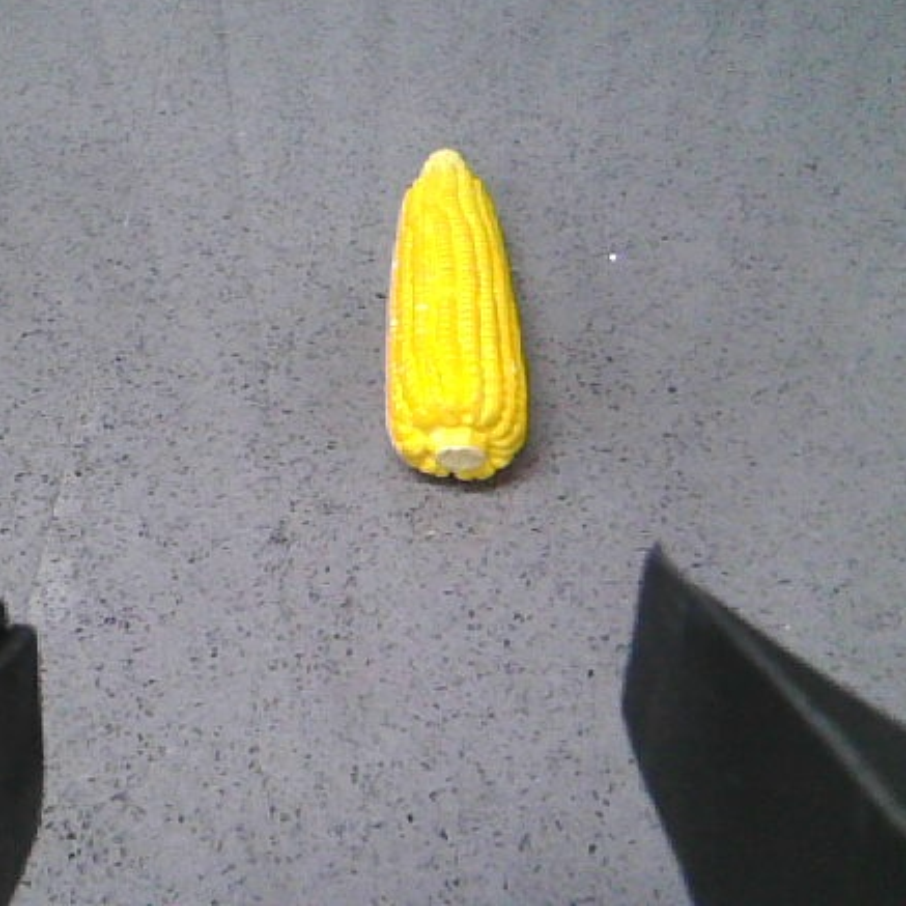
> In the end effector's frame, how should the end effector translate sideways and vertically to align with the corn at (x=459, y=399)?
Right: 4.8 cm and down: 5.7 cm
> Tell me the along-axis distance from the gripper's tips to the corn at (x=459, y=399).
23.0 cm
